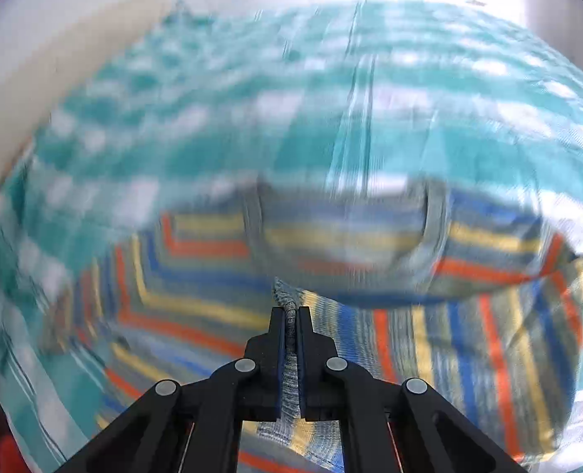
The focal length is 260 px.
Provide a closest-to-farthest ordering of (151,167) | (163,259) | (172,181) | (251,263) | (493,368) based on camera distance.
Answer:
(493,368) < (251,263) < (163,259) < (172,181) < (151,167)

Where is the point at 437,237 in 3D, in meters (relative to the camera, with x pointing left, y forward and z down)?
(-0.115, 0.178, -0.001)

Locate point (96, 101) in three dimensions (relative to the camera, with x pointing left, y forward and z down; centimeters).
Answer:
(59.2, 53.3, -42.6)

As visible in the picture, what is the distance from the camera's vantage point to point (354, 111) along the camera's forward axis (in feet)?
0.941

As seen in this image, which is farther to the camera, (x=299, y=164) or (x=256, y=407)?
(x=299, y=164)

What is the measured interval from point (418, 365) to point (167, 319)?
21.1cm

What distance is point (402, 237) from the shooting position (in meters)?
0.190

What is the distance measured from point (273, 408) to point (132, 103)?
86.1 centimetres

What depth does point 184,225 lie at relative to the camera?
0.266 metres

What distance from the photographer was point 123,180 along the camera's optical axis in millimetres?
373

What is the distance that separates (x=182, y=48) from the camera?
77.9cm

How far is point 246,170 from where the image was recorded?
0.284 m

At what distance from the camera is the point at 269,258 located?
219 millimetres

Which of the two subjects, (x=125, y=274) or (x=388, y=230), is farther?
(x=125, y=274)

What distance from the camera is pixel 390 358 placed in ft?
0.480

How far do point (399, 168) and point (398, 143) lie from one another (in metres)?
0.035

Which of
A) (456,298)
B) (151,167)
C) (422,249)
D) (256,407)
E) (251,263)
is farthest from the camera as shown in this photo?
(151,167)

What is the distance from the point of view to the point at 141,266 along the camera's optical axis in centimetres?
25.3

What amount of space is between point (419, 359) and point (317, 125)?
0.881ft

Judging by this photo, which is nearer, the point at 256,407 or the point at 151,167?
the point at 256,407

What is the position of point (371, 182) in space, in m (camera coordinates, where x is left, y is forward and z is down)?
(-0.074, 0.227, -0.051)

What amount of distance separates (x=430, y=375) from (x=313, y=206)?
0.558 ft

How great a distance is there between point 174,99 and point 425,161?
22.21 inches
